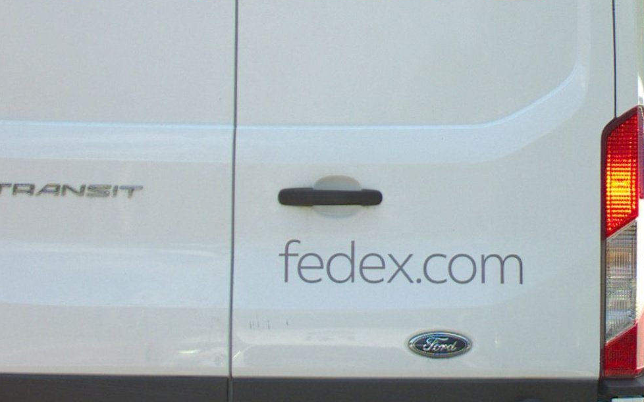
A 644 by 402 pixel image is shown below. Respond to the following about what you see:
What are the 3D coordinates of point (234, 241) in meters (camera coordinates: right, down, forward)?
(-0.20, 0.09, 5.19)

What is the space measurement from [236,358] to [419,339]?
417 mm

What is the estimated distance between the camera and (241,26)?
5168 millimetres

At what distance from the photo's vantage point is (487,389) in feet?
16.8

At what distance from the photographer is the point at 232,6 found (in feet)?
17.0

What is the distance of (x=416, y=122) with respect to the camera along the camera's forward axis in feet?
17.0

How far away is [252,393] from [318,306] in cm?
24

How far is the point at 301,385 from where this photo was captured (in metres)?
5.11

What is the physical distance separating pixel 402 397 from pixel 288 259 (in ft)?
1.33

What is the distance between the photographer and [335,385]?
512 centimetres

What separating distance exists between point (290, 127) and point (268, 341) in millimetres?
487

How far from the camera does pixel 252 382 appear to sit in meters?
5.16

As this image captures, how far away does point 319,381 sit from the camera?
515cm

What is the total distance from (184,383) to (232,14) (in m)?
0.85

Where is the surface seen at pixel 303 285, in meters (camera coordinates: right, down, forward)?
(-0.04, 0.19, 5.13)

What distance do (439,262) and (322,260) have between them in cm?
27

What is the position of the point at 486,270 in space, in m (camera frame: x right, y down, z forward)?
(0.38, 0.16, 5.14)

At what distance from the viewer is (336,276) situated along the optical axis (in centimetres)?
516
